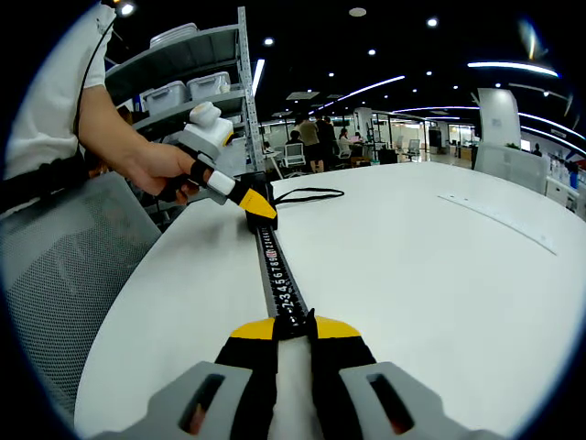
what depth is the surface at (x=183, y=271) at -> 20.6 centimetres
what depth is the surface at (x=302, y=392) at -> 7.7 centimetres
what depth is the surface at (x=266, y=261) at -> 18.6 centimetres
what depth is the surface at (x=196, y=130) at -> 22.3 centimetres
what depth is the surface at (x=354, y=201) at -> 35.6 centimetres
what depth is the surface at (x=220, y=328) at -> 12.7 centimetres
